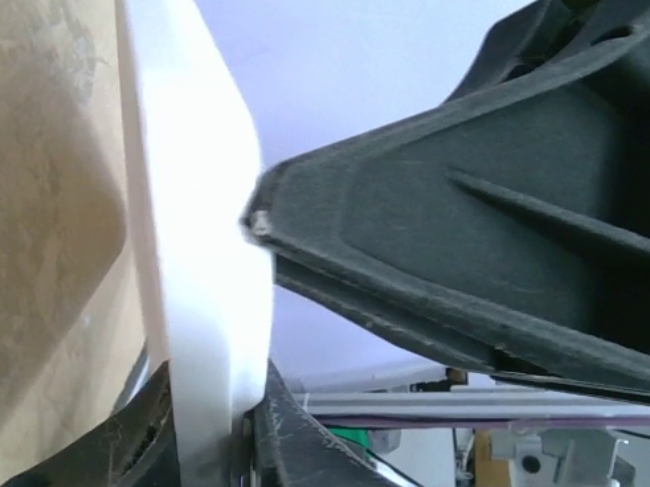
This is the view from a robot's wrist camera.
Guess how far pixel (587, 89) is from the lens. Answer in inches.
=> approx. 4.7 inches
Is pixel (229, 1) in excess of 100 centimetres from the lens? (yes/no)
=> no
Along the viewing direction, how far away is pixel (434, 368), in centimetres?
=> approx. 69.1 centimetres
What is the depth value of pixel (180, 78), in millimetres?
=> approx. 84 millimetres
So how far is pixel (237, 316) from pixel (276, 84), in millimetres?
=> approx. 431 millimetres
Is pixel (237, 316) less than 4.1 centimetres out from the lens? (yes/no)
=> no
